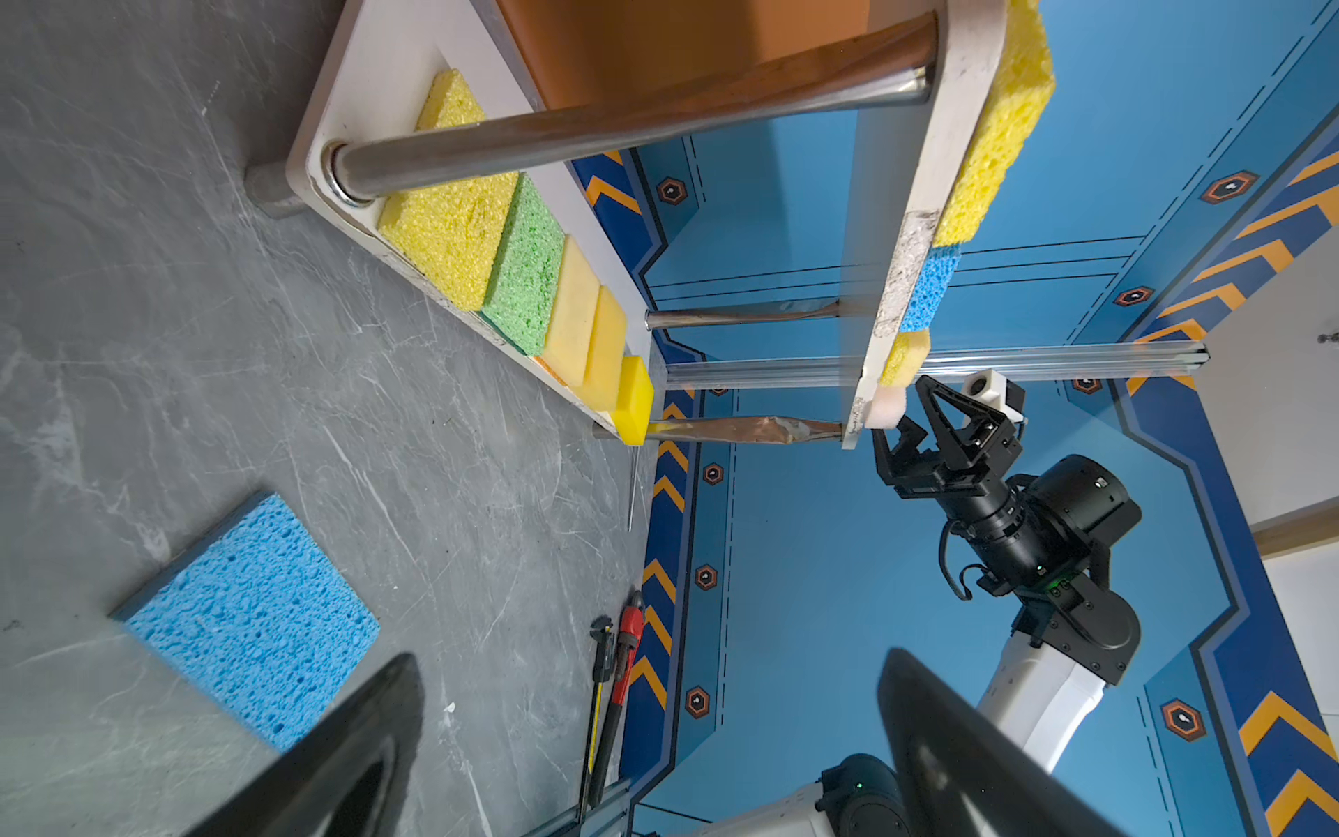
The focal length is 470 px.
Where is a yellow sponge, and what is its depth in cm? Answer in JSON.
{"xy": [443, 222], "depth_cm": 28.6}
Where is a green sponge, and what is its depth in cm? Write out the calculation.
Location: (518, 306)
Endpoints: (510, 340), (541, 197)
Size in the image = sqrt((541 - 510)^2 + (340 - 197)^2) = 146 px
True size: about 11.8 cm
Distance from the camera = focal length * true size / size in the image = 470 * 11.8 / 146 = 38.0 cm
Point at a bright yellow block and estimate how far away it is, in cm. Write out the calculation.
Location: (597, 390)
Endpoints: (590, 407), (620, 306)
Size in the image = sqrt((620 - 590)^2 + (407 - 306)^2) = 105 px
True size: about 11.5 cm
Distance from the camera = focal length * true size / size in the image = 470 * 11.5 / 105 = 51.5 cm
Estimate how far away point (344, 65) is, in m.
0.24
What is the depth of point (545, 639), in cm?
54.7
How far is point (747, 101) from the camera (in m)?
0.17
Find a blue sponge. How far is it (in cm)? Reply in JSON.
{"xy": [248, 614], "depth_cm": 24.6}
